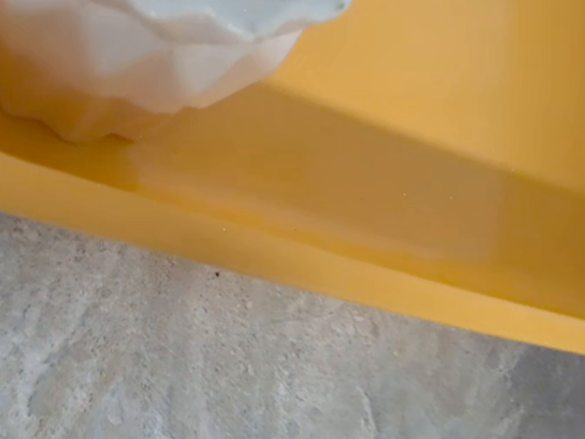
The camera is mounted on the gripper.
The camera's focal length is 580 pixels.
Could you work out the distance between point x=89, y=338 and point x=321, y=298?
Options: 59.7 cm | 8.3 cm | 31.0 cm | 16.1 cm
Answer: 8.3 cm
What's the additional depth of point x=398, y=176 compared with point x=201, y=308?
Options: 2.3 cm | 4.9 cm
Answer: 4.9 cm
Quick check: how far is point x=386, y=36 from point x=135, y=362?
Options: 14.3 cm | 22.8 cm | 36.3 cm | 57.9 cm
Answer: 14.3 cm
How far is point x=201, y=308 from point x=497, y=158?
Options: 14.1 cm | 7.7 cm | 4.2 cm
Answer: 14.1 cm
between point x=135, y=362 and point x=321, y=298 which is further from camera
Options: point x=321, y=298 | point x=135, y=362
Answer: point x=321, y=298
Does point x=386, y=36 fall at a range of less than 50 cm from the camera?
Options: Yes | No
Answer: Yes
Depth to point x=89, y=338, please.
Options: 15.7 cm | 8.4 cm | 2.4 cm | 4.5 cm
Answer: 15.7 cm
